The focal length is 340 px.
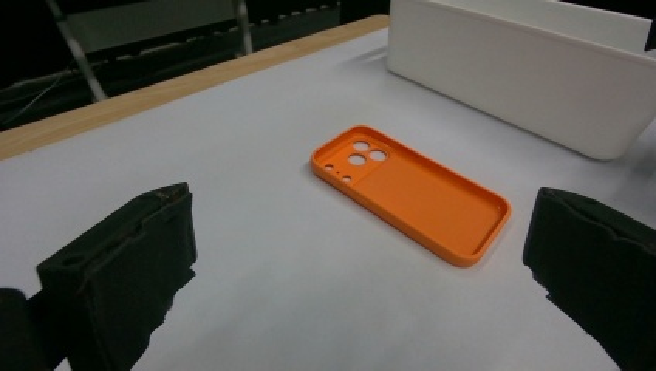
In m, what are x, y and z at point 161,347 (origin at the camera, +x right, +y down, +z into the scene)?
(-0.092, 0.089, 0.185)

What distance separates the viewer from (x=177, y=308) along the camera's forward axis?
0.201m

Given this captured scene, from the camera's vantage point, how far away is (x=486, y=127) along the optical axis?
1.117 feet

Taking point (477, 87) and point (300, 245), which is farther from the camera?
point (477, 87)

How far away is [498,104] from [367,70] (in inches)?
6.59

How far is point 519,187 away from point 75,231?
0.346 m

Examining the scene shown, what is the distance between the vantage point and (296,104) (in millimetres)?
371

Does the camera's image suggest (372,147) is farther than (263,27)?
No

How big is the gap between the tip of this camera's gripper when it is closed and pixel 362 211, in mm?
146

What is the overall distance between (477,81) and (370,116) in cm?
11.4

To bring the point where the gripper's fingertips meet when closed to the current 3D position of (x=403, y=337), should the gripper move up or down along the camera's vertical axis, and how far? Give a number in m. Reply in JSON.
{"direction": "down", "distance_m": 0.079}

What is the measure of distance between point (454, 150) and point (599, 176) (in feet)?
0.403

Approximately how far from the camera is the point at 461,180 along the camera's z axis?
273 millimetres

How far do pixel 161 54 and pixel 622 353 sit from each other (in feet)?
7.305

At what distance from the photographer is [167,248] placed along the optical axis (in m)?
0.075

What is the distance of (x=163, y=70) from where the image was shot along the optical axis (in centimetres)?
176.5

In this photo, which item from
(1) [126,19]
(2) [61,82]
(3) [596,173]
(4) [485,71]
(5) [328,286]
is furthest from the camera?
(2) [61,82]

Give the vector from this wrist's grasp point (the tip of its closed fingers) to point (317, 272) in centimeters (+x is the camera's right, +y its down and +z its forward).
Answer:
(-1.6, 4.9, 10.6)

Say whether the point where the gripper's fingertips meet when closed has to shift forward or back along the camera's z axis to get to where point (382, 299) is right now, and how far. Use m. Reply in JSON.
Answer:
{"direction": "forward", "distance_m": 0.093}

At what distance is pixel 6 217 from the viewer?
0.251 meters

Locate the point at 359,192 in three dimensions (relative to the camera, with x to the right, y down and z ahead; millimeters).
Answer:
(24, 5, 256)

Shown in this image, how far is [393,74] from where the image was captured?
423mm

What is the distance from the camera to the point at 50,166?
0.966ft

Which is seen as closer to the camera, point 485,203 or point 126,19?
point 485,203

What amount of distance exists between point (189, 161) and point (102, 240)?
0.832 ft

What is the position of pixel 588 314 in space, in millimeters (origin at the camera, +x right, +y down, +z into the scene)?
(55, 27, 70)

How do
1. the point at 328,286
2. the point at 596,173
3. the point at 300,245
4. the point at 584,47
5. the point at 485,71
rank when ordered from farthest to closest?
1. the point at 485,71
2. the point at 596,173
3. the point at 584,47
4. the point at 300,245
5. the point at 328,286
